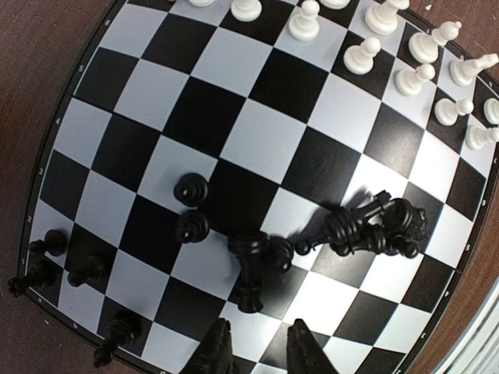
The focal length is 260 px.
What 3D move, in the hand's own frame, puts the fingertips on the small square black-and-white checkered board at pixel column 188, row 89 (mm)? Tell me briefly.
Shift 36mm left, 85mm up and 67mm forward.
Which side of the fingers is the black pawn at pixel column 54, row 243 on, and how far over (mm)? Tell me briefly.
My estimate is 114mm left.
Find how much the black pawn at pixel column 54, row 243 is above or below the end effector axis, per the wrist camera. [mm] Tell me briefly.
Nudge it 14mm up.
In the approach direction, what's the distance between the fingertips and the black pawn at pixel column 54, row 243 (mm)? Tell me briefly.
Still 30mm.
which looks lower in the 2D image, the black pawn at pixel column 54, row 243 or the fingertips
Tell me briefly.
In the 2D image, the fingertips appear lower than the black pawn at pixel column 54, row 243.
